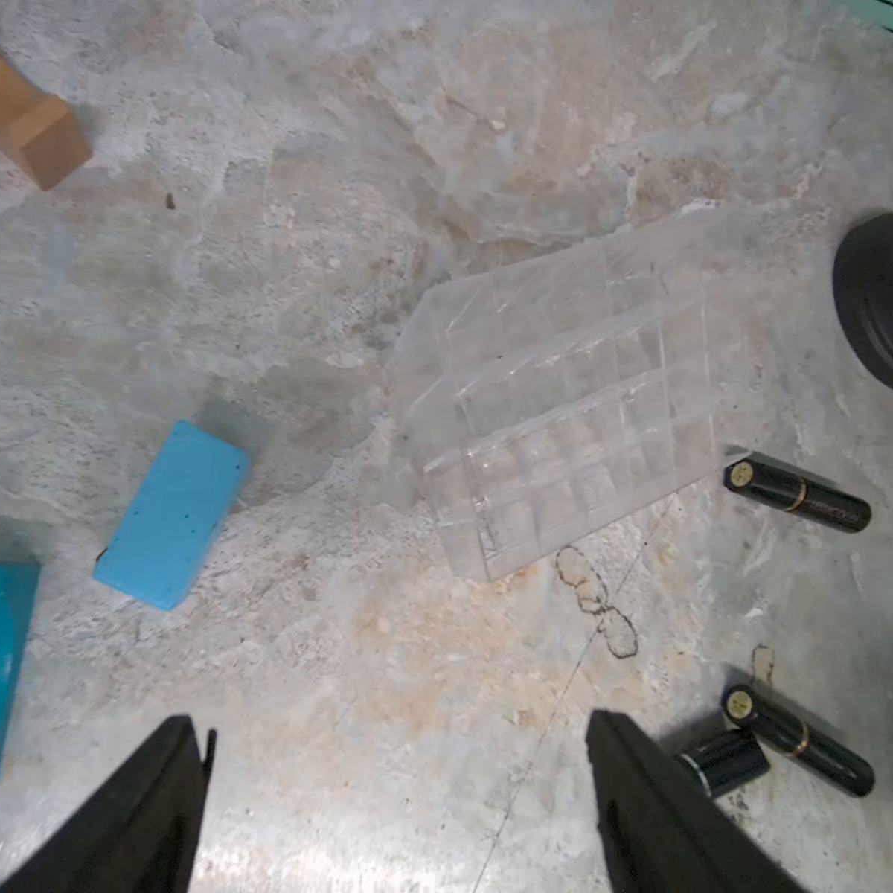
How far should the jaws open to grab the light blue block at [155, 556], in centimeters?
2.9
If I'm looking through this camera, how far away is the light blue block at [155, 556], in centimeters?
16.8
